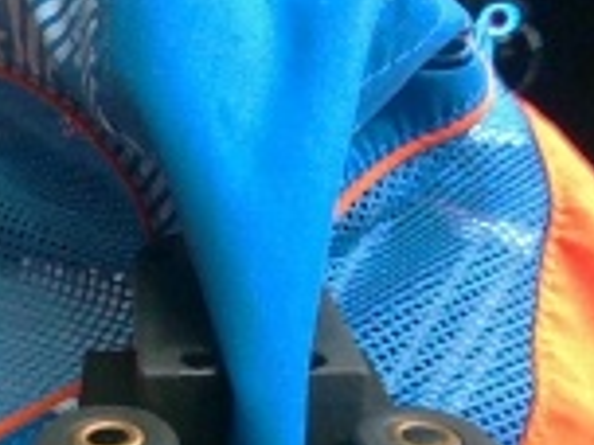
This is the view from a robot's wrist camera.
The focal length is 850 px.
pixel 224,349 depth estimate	8.6 centimeters
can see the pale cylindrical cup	NO
